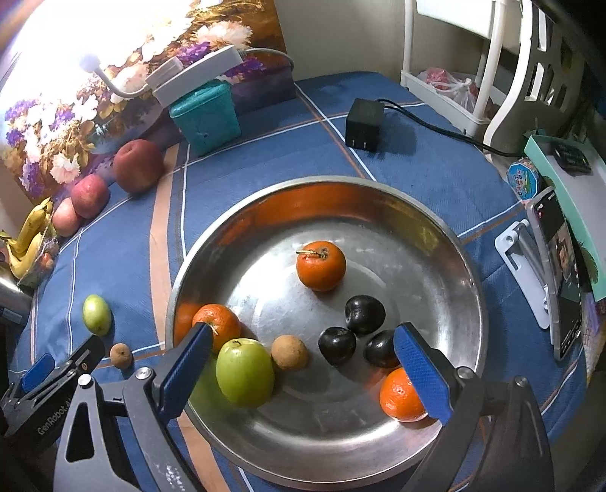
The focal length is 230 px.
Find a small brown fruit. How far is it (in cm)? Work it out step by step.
Pixel: (289, 352)
Opposite edges: (270, 352), (308, 352)
Apparent size = 308 − 270 = 38 px
True size ≈ 2.5 cm
Distance from the camera = focal length × true size / apparent size = 230 × 2.5 / 38 = 15.1 cm
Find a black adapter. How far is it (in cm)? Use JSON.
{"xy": [364, 118], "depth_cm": 20.8}
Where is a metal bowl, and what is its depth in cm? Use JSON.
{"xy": [322, 434], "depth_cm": 13.3}
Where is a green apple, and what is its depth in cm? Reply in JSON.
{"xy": [245, 368], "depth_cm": 12.5}
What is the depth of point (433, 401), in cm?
6.3
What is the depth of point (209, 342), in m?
0.101
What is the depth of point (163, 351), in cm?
17.1
